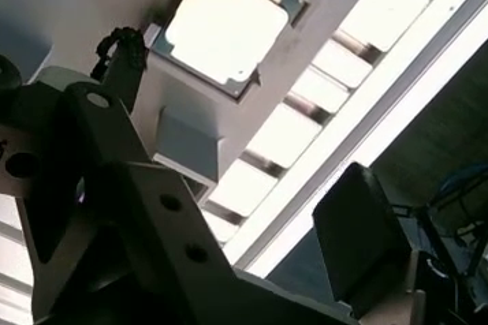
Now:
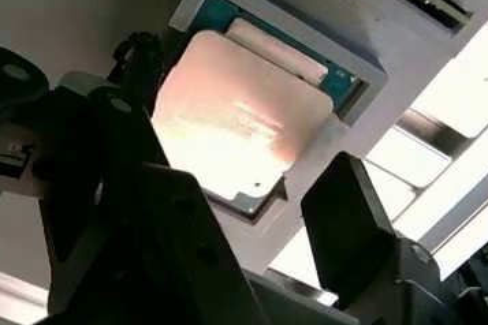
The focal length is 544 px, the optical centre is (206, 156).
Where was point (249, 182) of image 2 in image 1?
[235, 70]
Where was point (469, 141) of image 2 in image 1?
[383, 54]
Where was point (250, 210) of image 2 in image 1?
[236, 93]
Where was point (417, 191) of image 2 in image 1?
[350, 91]
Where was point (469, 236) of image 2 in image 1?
[388, 127]
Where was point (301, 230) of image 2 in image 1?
[271, 119]
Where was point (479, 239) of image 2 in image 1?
[395, 129]
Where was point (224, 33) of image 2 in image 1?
out of view
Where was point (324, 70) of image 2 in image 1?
out of view
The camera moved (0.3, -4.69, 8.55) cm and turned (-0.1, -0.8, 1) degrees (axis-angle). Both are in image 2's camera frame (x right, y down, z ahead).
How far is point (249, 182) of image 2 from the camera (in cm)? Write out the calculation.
Match in image 1: (235, 70)
Lens distortion: small
Corrected for the turn = (235, 70) rotated by (0.1, 0.8, -1) degrees = (241, 68)
Disparity in y = 68 - 182 = -114 px
Pixels from centre = 68 - 156 = -88 px
Depth = (focal length * move down - pixels from centre * move ahead) / disparity = (544 * (-4.69) - (-88) * 8.55) / (-114) = (-2551.36 - (-752.4)) / (-114) = -1798.96 / (-114) = 15.8 cm
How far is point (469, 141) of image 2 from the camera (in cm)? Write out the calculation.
Match in image 1: (383, 54)
Lens distortion: small
Corrected for the turn = (383, 54) rotated by (0.1, 0.8, -1) degrees = (390, 49)
Disparity in y = 49 - 141 = -92 px
Pixels from centre = 49 - 156 = -107 px
Depth = (focal length * move down - pixels from centre * move ahead) / disparity = (544 * (-4.69) - (-107) * 8.55) / (-92) = (-2551.36 - (-914.85)) / (-92) = -1636.51 / (-92) = 17.8 cm
